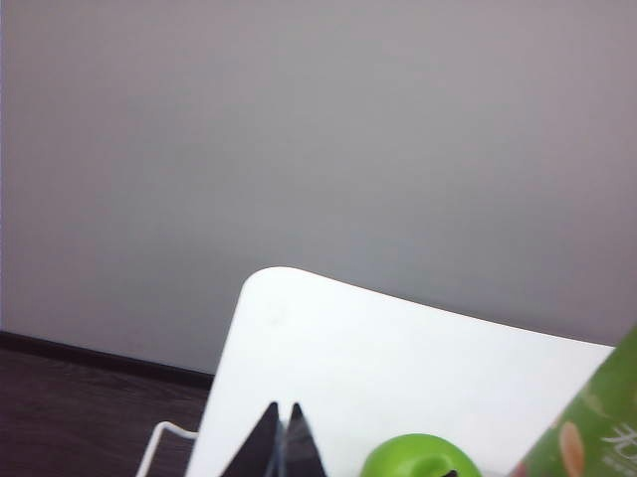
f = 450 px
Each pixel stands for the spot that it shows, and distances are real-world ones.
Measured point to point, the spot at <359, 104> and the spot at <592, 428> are 58.1 cm apart.
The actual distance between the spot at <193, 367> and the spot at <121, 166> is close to 52.3 cm.
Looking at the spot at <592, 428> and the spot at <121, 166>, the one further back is the spot at <121, 166>.
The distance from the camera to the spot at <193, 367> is 109.2 cm.
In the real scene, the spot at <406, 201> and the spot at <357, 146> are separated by 13.7 cm, point to point.
